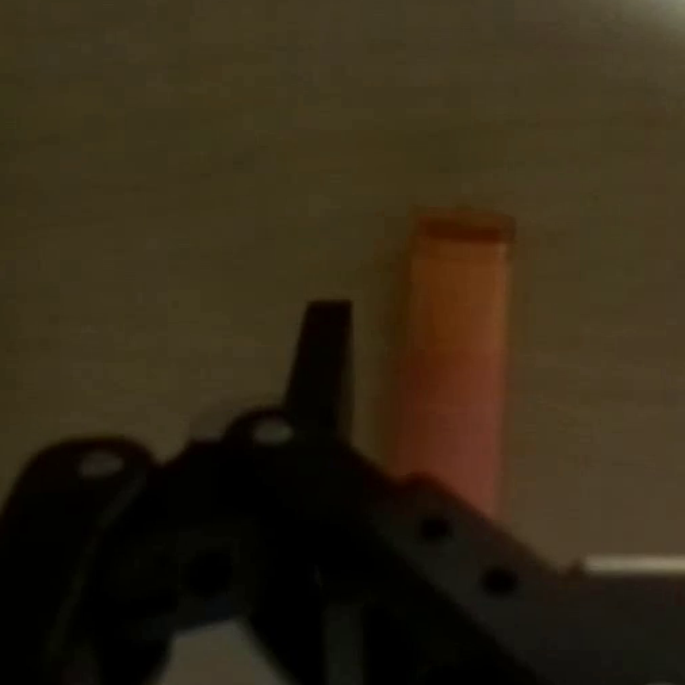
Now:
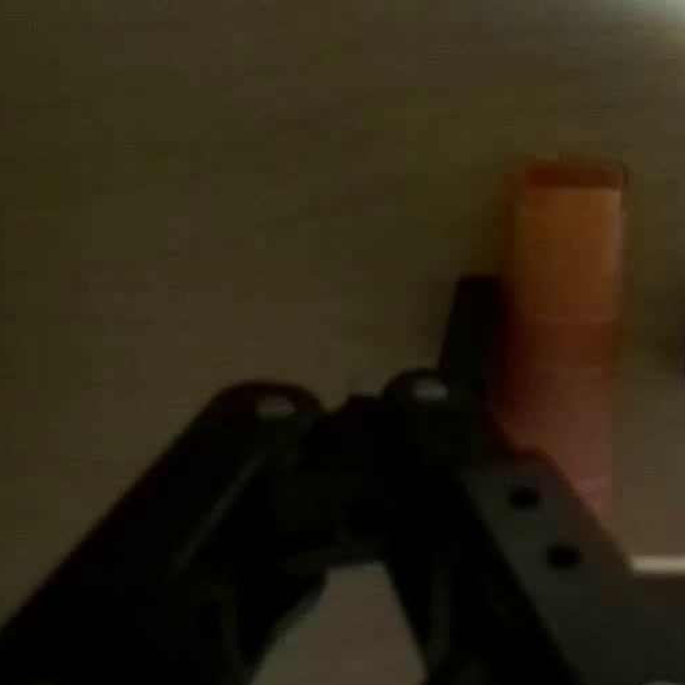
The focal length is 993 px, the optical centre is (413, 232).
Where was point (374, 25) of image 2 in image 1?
[285, 81]
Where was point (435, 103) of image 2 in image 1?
[341, 155]
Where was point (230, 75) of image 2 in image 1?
[150, 124]
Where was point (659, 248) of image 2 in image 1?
[551, 295]
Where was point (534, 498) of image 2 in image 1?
on the gripper
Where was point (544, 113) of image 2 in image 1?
[444, 167]
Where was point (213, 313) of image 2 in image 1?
[129, 343]
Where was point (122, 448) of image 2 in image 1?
hidden
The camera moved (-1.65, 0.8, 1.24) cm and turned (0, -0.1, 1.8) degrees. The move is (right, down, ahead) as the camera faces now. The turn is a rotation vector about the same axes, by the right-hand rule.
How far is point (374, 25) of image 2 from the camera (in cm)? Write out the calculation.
Match in image 1: (285, 81)
Lens distortion: small
With the camera's turn undone = (285, 81) rotated by (0, 0.1, -1.8) degrees = (282, 85)
Parallax in x = 282 − 374 = -92 px
Pixels from centre = 282 − 413 = -131 px
Depth = (focal length × move right − pixels from centre × move ahead) ÷ parallax = (993 × (-1.65) − (-131) × 1.24) ÷ (-92) = (-1638.45 − (-162.44)) ÷ (-92) = -1476.01 ÷ (-92) = 16.0 cm
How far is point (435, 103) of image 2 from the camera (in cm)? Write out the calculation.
Match in image 1: (341, 155)
Lens distortion: small
With the camera's turn undone = (341, 155) rotated by (0, 0.1, -1.8) degrees = (340, 157)
Parallax in x = 340 − 435 = -95 px
Pixels from centre = 340 − 413 = -73 px
Depth = (focal length × move right − pixels from centre × move ahead) ÷ parallax = (993 × (-1.65) − (-73) × 1.24) ÷ (-95) = (-1638.45 − (-90.52)) ÷ (-95) = -1547.93 ÷ (-95) = 16.3 cm
